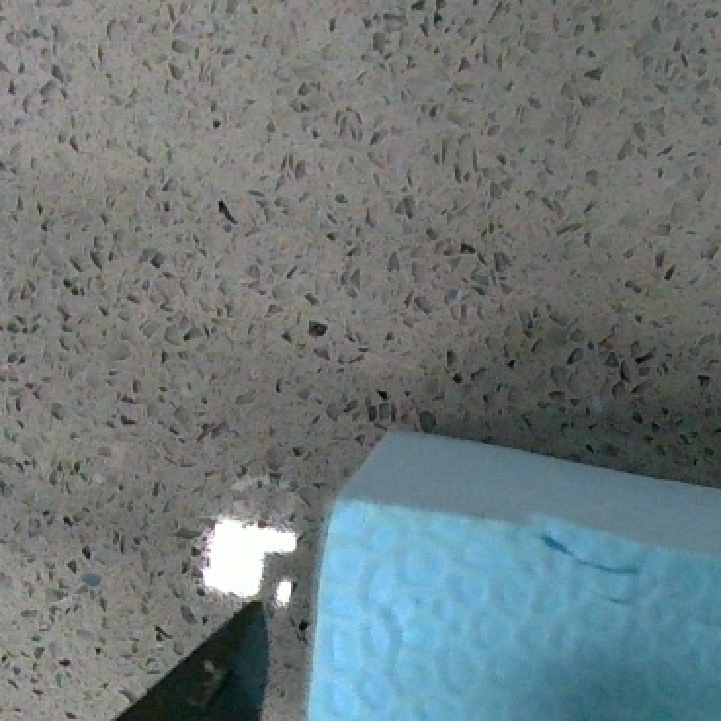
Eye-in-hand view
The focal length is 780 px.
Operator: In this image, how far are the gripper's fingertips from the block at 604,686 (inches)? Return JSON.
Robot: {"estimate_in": 1.2}
